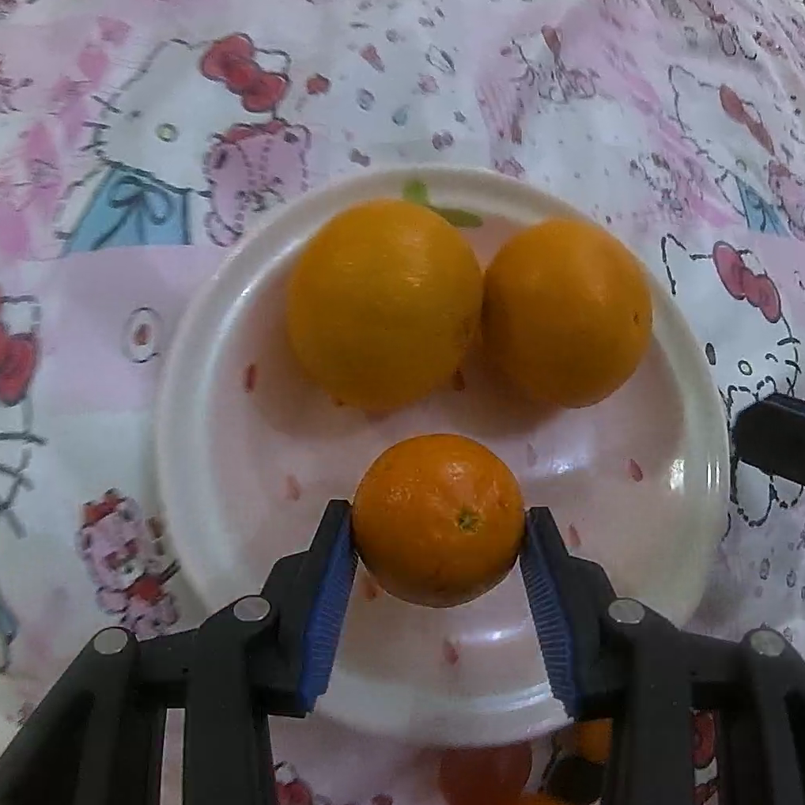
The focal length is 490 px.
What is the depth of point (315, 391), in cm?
15.8
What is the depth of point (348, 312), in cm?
12.2
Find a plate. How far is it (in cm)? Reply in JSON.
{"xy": [256, 446], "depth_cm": 14.5}
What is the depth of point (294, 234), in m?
0.15
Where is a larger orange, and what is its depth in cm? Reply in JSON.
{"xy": [383, 300], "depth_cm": 12.2}
